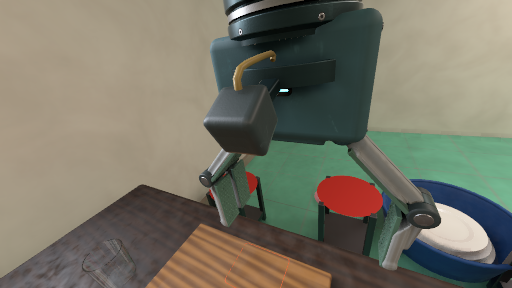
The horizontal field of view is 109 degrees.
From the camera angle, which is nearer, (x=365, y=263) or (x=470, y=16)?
(x=365, y=263)

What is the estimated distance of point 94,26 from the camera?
0.975 m

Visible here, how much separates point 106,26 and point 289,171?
193.0 cm

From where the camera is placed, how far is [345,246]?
1190mm

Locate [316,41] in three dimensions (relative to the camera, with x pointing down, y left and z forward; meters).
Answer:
(-0.056, -0.033, 0.101)

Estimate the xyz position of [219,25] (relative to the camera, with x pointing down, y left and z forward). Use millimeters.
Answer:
(-1152, 355, 1803)

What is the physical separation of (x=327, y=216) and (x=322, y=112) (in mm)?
1501

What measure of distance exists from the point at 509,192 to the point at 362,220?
129.5 centimetres

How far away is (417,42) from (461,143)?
4.211 feet

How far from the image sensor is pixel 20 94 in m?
0.782

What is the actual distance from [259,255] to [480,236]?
1495mm

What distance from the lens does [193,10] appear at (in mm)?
1519

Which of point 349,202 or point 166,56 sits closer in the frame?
point 349,202

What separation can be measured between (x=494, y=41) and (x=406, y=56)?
0.696 m

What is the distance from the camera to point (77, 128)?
95.2 cm

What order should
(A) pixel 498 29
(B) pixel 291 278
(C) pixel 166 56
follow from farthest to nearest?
(A) pixel 498 29 > (C) pixel 166 56 > (B) pixel 291 278

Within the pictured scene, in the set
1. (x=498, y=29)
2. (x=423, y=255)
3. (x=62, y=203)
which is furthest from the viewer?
(x=498, y=29)

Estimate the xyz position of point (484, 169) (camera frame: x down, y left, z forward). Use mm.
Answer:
(241, -2163, 1756)

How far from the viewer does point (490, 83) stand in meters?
2.008

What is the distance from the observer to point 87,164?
1001 millimetres

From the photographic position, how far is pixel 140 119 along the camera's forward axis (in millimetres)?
1225

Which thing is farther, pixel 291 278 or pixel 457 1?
pixel 457 1

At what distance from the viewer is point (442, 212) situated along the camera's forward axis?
1.289 meters
